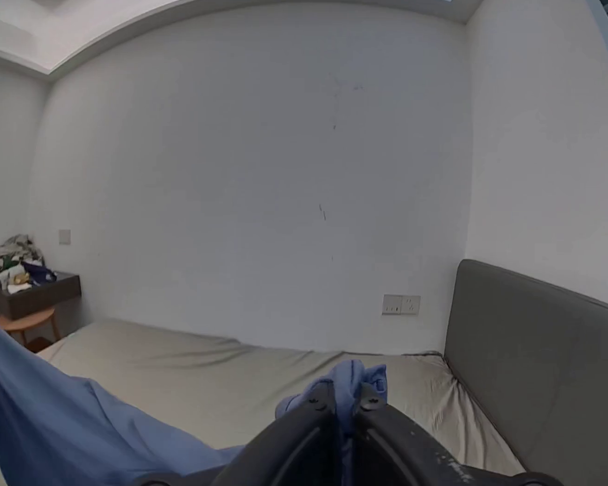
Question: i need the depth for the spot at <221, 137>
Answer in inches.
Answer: 47.2

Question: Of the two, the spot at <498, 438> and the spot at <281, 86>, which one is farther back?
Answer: spot at <281, 86>

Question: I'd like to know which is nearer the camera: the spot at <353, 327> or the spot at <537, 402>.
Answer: spot at <537, 402>

